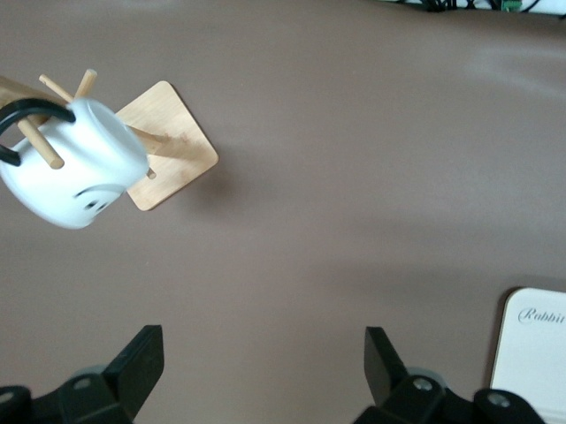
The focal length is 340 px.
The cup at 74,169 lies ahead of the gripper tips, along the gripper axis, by 11.9 centimeters.
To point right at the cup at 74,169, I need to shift 16.1 centimeters to the left and 9.0 centimeters up.
